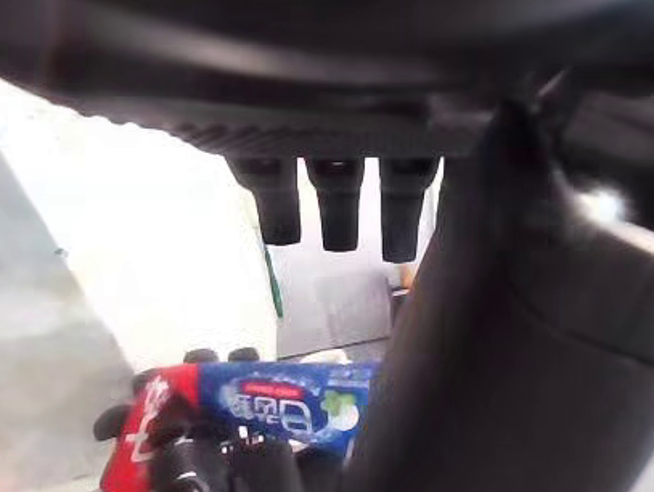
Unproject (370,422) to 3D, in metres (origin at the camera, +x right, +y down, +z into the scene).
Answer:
(0.008, 0.030, 0.082)

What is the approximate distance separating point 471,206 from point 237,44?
0.035 meters

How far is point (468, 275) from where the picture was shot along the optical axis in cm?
6.3

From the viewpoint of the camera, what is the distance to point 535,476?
6.3cm

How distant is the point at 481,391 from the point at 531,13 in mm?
46

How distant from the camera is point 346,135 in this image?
69 millimetres

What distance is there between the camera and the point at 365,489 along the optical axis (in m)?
0.082

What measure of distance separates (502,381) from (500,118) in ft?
0.112

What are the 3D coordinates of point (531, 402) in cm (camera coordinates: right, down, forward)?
(2.6, 2.0, 5.9)

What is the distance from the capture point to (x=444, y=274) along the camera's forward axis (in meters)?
0.067

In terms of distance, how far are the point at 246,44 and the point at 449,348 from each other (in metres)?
0.046

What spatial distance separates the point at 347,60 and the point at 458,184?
23 mm

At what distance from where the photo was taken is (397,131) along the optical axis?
66 mm

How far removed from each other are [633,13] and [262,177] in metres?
0.090

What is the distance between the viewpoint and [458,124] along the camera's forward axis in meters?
0.063

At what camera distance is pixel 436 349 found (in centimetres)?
6.8

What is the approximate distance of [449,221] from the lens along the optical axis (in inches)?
2.65

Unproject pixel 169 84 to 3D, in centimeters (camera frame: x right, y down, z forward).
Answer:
(-1.9, -1.9, 6.1)
